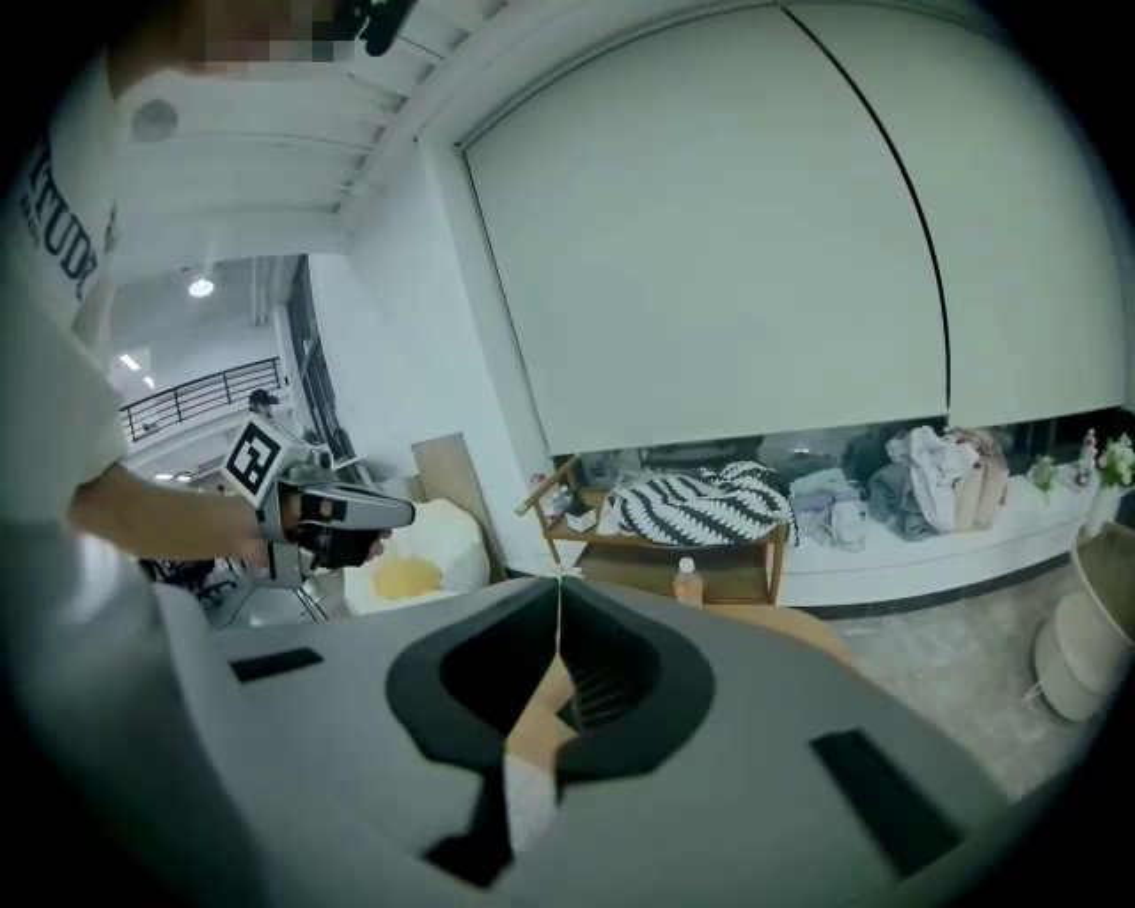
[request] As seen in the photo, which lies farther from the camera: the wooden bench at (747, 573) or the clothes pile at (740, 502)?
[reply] The wooden bench.
